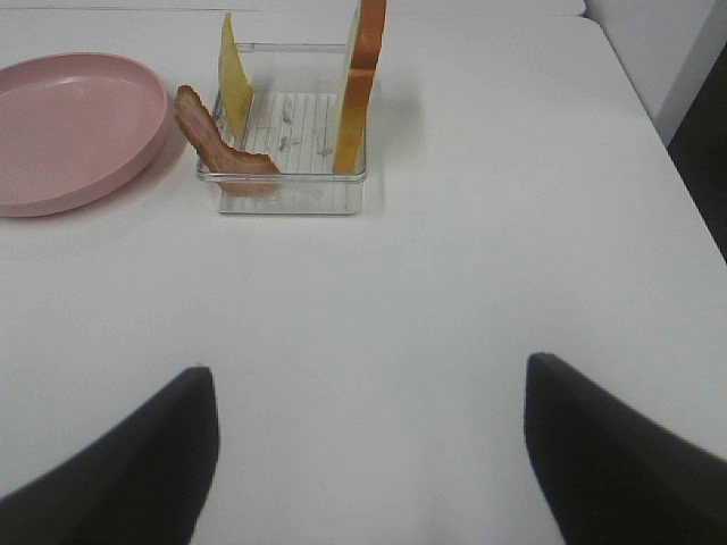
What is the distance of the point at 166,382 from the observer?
37.3 cm

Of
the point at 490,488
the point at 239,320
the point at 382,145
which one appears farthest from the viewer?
the point at 382,145

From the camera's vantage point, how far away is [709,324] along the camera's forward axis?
1.333 ft

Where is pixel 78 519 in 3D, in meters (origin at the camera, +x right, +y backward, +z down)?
(-0.033, -0.066, 0.031)

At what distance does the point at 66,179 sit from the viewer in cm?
48.7

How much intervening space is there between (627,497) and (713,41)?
1.764ft

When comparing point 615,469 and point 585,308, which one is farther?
point 585,308

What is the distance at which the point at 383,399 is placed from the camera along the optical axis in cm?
36.5

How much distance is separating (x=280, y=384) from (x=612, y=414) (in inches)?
11.91

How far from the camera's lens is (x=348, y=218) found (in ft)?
1.540

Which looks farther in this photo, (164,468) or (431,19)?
(431,19)

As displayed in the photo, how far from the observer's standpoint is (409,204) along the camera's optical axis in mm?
480

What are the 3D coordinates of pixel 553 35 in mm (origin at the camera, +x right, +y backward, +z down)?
(219, -654, -247)

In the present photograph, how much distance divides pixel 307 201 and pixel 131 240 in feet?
0.467

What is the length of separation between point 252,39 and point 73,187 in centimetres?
27.3

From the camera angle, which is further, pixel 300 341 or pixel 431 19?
pixel 431 19

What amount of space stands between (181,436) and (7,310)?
38.2cm

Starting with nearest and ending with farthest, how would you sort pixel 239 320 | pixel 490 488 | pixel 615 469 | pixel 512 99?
pixel 615 469
pixel 490 488
pixel 239 320
pixel 512 99

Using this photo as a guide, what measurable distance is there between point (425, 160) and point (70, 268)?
12.04 inches

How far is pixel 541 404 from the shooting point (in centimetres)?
11.0

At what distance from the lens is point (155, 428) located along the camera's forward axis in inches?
3.53

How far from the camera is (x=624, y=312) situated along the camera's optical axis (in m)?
0.412

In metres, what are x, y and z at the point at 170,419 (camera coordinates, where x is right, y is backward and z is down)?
(-0.031, -0.093, 0.028)
